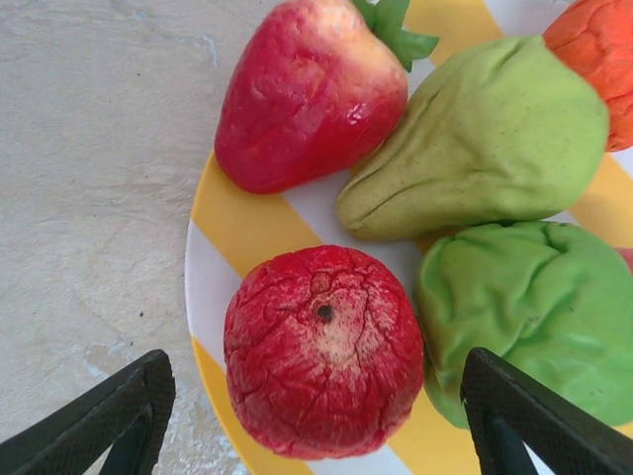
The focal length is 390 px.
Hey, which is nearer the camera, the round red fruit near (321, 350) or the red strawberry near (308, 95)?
round red fruit

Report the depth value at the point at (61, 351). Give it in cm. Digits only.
15.7

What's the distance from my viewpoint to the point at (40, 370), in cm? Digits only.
15.6

